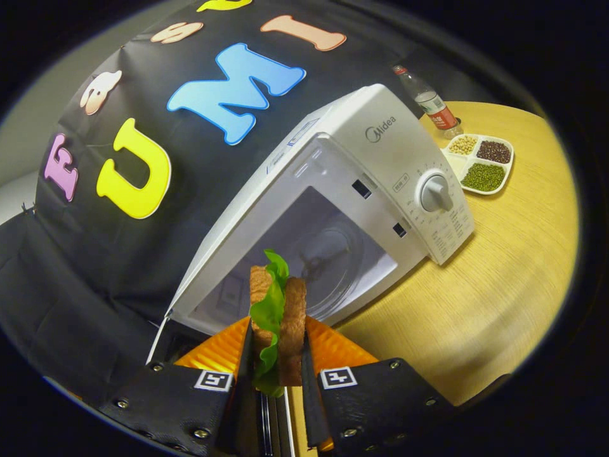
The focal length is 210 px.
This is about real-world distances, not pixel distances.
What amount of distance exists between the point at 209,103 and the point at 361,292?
24.02 inches

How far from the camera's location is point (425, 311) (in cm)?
20.9

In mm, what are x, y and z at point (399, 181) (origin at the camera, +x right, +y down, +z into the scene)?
(81, -44, 154)

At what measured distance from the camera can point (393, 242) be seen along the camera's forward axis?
22.4 centimetres

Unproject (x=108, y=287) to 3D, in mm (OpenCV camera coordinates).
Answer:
(-868, 309, 555)

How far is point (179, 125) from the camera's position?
1.385 ft

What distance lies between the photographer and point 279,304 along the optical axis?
0.378ft

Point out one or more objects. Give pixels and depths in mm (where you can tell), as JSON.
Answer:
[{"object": "white microwave", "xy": [372, 134], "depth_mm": 132}, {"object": "plastic bottle", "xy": [427, 98]}]

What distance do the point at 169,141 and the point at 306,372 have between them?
635 millimetres

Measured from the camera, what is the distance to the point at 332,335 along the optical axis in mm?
108

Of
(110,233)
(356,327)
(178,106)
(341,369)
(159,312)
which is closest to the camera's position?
(341,369)

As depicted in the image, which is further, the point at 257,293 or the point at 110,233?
the point at 110,233

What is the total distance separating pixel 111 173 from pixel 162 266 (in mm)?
424

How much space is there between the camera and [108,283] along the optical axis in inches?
21.64

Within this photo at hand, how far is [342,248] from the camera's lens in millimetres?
318

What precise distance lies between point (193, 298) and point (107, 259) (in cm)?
70.7

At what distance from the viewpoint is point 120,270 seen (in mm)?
547

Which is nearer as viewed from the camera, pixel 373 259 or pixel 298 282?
pixel 298 282
